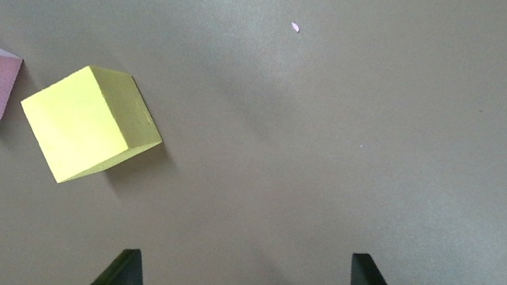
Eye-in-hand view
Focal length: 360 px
Q: The yellow block @ (87, 121) — how much sideways and how much up or down to line up?
A: Left: 11.4 cm, then up: 6.5 cm
Q: How much more forward travel do the fingers need to be level with the yellow block @ (87, 121)?
A: ~8.4 cm
